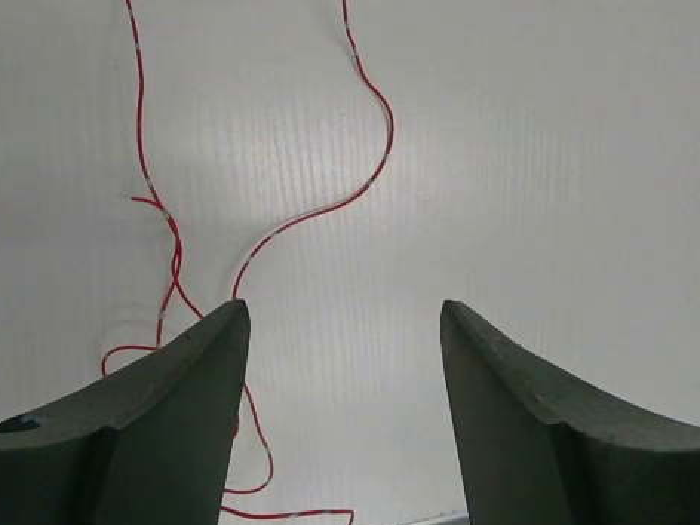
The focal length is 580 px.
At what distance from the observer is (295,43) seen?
245 millimetres

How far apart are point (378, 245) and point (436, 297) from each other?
0.04 m

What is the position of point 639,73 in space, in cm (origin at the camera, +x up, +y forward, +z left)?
(10.0, 30.5, -15.4)

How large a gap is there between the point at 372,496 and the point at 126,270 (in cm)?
16.6

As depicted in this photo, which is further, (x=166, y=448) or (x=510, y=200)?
(x=510, y=200)

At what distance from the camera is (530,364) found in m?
0.10

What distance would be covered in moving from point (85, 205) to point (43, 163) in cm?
2.2

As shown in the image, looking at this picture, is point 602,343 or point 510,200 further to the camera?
point 602,343

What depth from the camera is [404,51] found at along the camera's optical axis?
10.29 inches

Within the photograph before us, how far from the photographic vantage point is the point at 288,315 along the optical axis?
10.49 inches

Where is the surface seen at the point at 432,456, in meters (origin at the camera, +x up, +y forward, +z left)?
(-0.101, 0.306, -0.043)

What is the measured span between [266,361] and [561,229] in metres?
0.17

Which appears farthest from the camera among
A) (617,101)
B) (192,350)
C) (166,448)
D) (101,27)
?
(617,101)

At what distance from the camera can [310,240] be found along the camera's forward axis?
263mm

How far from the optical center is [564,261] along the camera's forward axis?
31.1 centimetres

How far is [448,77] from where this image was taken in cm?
27.1

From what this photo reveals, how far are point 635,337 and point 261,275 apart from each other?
222 millimetres

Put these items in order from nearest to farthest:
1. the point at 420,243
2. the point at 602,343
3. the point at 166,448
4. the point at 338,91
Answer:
the point at 166,448 < the point at 338,91 < the point at 420,243 < the point at 602,343

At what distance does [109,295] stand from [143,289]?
0.01 meters

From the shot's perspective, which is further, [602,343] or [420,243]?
[602,343]

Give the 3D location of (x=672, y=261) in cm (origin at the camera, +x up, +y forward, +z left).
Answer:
(0.0, 33.5, -18.7)

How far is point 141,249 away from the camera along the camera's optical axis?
24.0cm

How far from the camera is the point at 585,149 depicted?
30.2cm
